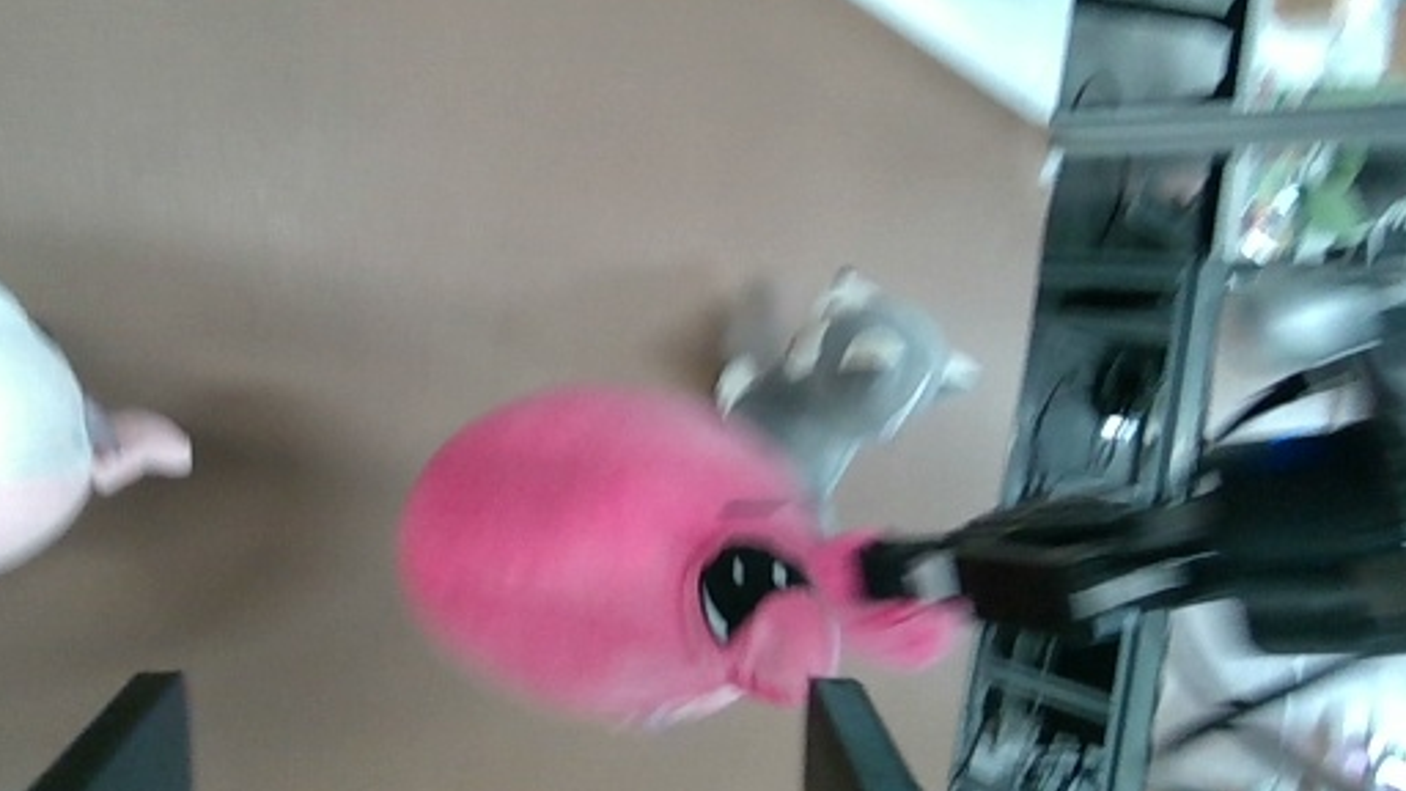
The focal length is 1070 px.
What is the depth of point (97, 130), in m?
0.543
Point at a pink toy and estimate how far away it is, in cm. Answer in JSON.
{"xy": [619, 553], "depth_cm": 39.7}
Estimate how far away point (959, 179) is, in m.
1.115
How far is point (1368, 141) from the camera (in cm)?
99.4
